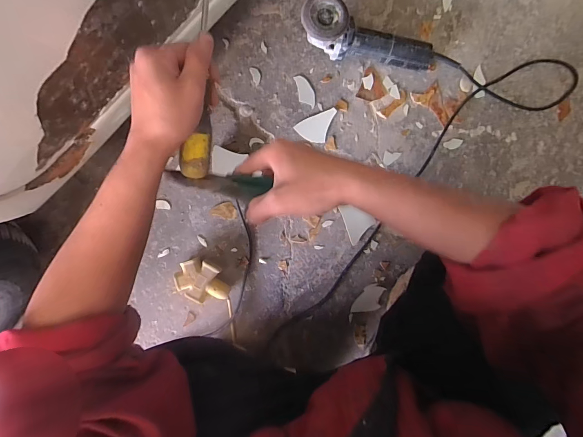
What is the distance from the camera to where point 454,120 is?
2.376 feet

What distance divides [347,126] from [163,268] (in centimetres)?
50.9

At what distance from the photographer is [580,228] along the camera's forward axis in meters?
0.238

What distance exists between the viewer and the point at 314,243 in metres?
0.715

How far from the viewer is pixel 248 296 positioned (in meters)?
0.709

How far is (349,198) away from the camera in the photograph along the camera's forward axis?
0.281 meters

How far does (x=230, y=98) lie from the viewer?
2.314ft

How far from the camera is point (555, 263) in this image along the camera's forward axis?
0.239 metres

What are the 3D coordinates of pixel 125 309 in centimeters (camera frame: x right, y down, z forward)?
(-16.8, 9.2, 33.0)

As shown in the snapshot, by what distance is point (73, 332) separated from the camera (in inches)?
10.78

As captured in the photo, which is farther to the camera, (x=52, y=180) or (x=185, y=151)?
(x=52, y=180)

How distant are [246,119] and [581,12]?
2.582 feet

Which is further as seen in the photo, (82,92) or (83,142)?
(83,142)

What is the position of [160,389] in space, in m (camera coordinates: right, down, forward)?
(-0.118, 0.154, 0.294)

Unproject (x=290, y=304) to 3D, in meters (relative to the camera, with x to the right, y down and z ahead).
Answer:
(-0.003, 0.189, 0.718)

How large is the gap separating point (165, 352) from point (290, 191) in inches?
8.24

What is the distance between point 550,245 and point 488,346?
125mm

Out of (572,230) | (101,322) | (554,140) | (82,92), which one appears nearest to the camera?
(572,230)

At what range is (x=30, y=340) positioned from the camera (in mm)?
256

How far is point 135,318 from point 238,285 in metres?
0.371

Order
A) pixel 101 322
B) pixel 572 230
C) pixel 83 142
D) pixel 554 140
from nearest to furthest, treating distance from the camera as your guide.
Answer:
pixel 572 230
pixel 101 322
pixel 83 142
pixel 554 140

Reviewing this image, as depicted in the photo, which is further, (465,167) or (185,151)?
(465,167)

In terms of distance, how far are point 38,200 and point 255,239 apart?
0.386 m
